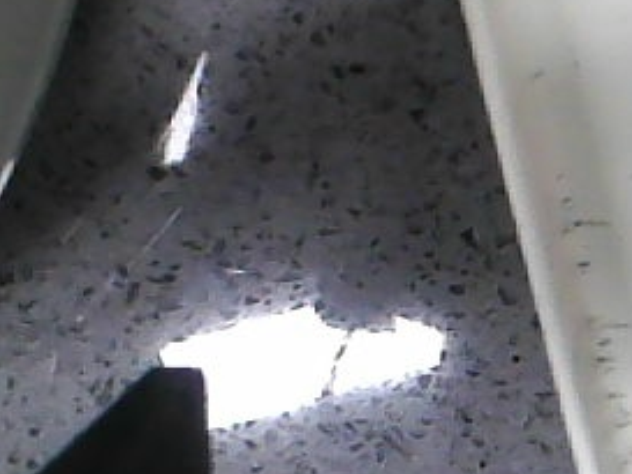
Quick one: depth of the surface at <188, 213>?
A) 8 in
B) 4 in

A

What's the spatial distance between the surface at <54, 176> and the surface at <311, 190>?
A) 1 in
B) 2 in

B

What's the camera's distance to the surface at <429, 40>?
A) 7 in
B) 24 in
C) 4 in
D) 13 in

A

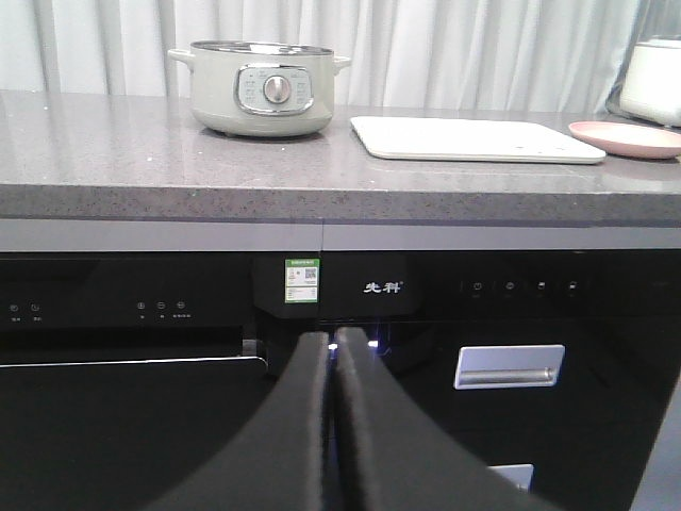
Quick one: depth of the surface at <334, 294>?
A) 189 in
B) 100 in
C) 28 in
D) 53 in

C

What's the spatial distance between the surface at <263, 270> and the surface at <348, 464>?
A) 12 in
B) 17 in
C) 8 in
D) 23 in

D

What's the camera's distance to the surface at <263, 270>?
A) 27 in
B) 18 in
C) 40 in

A

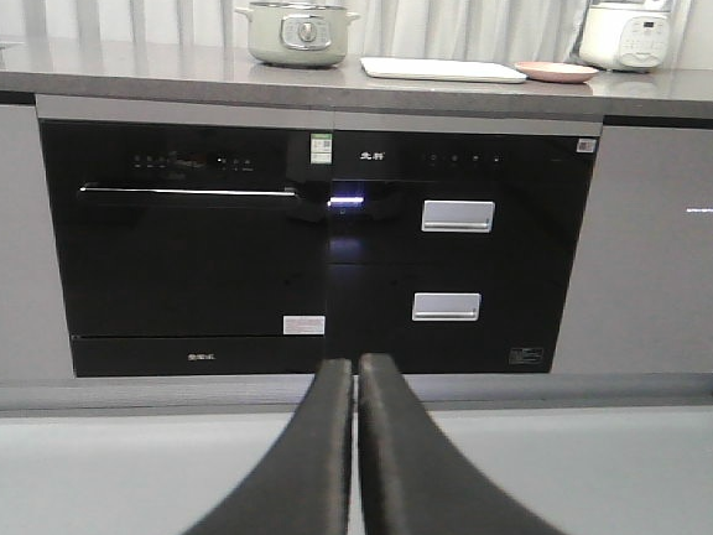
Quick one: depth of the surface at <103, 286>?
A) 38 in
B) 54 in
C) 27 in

B

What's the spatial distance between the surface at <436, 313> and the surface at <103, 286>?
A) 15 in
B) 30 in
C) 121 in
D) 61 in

B

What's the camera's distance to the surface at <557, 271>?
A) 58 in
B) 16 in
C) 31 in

A

